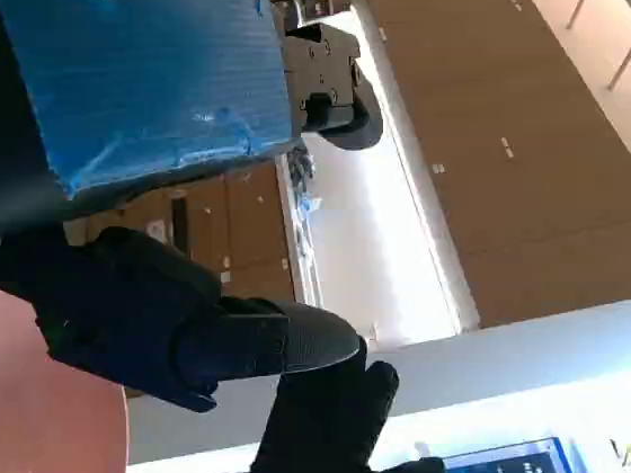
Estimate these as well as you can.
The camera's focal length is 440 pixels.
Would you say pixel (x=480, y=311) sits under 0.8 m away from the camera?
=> No.
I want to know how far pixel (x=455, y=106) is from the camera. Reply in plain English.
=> It's about 2.18 m away.
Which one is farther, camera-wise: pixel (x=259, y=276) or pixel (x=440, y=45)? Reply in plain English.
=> That would be pixel (x=440, y=45).
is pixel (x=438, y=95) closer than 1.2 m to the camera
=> No.
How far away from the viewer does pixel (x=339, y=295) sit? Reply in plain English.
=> It's about 2.24 m away.
